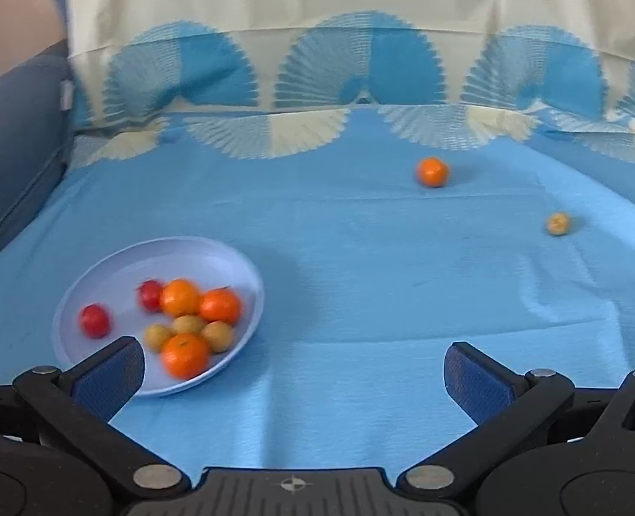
From where this photo was taken, how far away is the small yellow fruit at pixel x=558, y=224? A rough figure will do.
Roughly 46 cm.
how far the pale lilac plate at pixel x=189, y=259 from the loose orange at pixel x=431, y=171
A rough figure will do.
Roughly 30 cm in a straight line.
Nearer to camera: the pale lilac plate at pixel x=189, y=259, or the loose orange at pixel x=431, y=171?
I'd say the pale lilac plate.
What's the depth to the spot at pixel x=360, y=407? A rough figure will do.
Roughly 33 cm.
